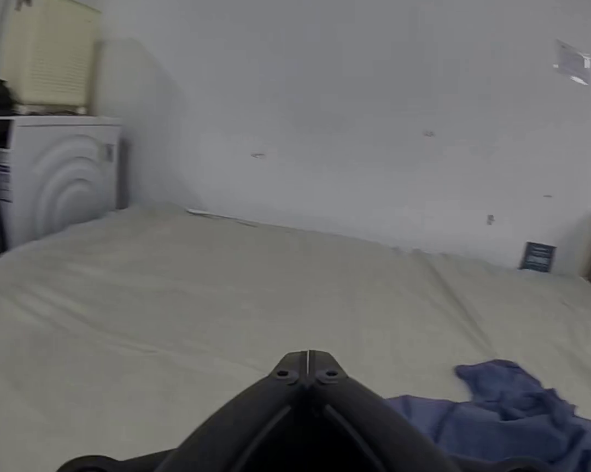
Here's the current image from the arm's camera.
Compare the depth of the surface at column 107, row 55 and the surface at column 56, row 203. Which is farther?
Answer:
surface at column 107, row 55
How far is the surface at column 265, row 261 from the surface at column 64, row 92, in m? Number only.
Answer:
1.107
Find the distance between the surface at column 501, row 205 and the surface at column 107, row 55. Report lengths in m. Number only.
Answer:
1.930
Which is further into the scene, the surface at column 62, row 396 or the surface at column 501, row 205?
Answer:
surface at column 501, row 205
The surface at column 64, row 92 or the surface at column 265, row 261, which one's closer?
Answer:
surface at column 265, row 261
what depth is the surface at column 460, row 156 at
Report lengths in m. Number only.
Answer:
1.084
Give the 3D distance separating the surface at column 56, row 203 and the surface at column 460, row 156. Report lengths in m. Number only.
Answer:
1.487
